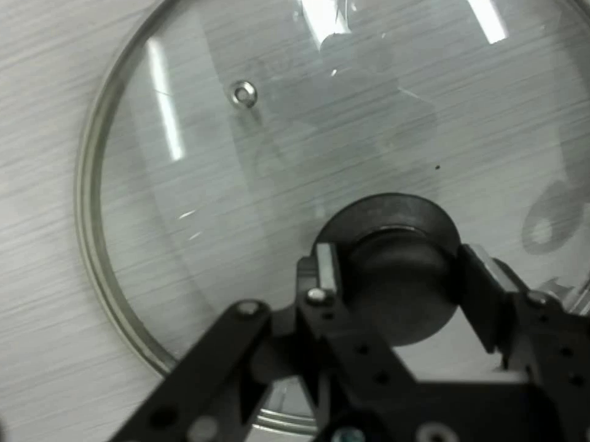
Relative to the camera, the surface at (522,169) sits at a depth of 0.22 metres.
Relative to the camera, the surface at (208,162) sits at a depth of 0.22 metres.
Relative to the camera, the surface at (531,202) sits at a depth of 0.23 metres.
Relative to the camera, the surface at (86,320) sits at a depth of 0.25 metres.
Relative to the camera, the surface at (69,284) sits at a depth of 0.24 metres.
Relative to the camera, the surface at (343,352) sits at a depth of 0.10 metres.
